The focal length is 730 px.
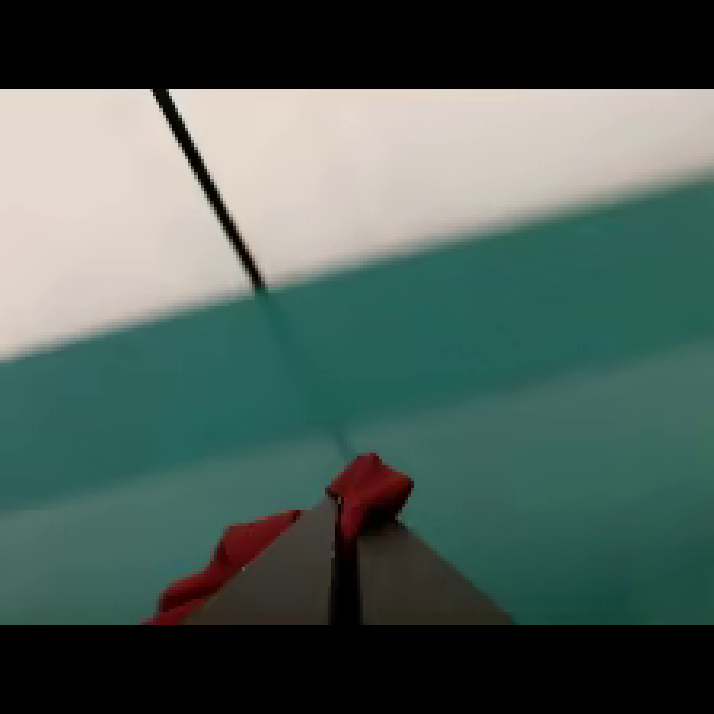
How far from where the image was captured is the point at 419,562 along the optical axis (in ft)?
0.405

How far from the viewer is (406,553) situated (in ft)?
0.420

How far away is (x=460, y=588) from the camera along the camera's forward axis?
0.376 ft

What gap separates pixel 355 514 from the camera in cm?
14.5

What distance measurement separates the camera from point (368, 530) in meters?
0.141

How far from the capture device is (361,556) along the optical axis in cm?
13.3

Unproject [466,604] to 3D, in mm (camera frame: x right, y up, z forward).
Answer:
(23, -31, 109)

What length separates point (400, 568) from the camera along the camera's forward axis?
0.122m

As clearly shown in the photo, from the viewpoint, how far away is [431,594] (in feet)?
0.366

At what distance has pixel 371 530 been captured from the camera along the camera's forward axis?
14.1 centimetres
